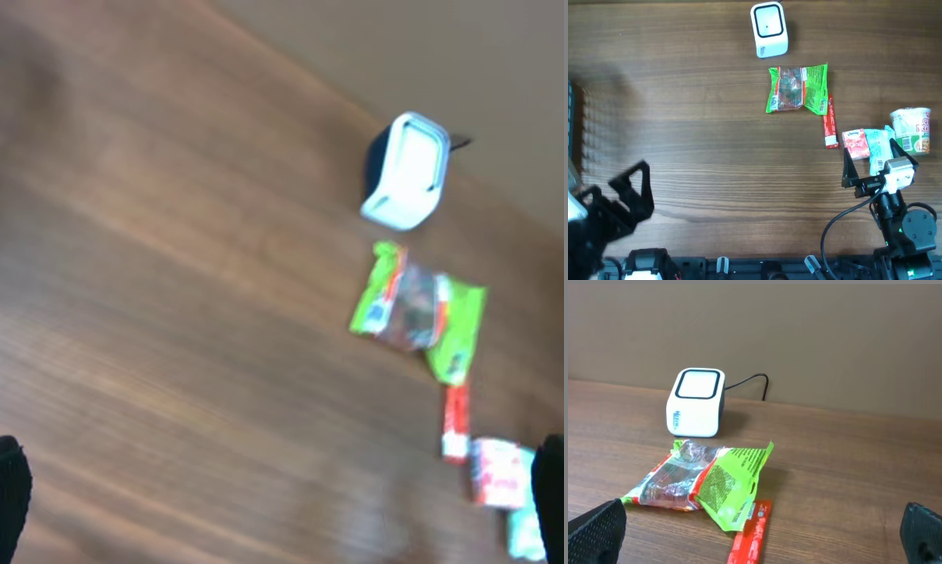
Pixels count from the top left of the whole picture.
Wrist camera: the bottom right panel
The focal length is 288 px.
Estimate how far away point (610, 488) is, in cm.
37.2
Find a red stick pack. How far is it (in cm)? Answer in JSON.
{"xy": [752, 535], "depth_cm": 31.0}
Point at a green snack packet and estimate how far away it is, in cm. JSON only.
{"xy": [704, 479], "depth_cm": 33.1}
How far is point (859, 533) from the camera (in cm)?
31.9
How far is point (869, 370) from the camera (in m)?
0.566
